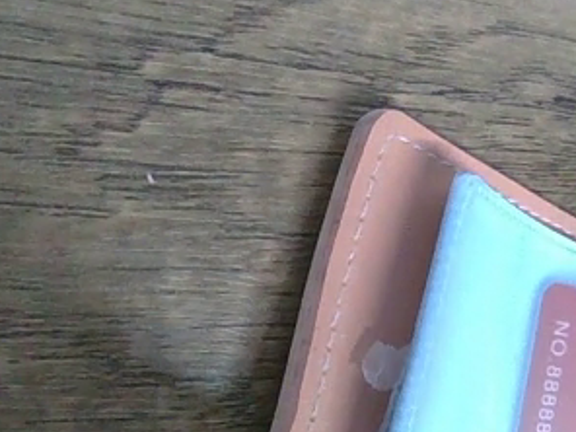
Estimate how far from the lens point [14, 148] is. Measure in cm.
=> 8.3 cm
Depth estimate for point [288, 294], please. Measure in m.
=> 0.102 m
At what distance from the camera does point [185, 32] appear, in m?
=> 0.094 m
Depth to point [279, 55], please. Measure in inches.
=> 4.0 in
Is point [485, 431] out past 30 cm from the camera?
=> no
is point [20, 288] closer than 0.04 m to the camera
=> no
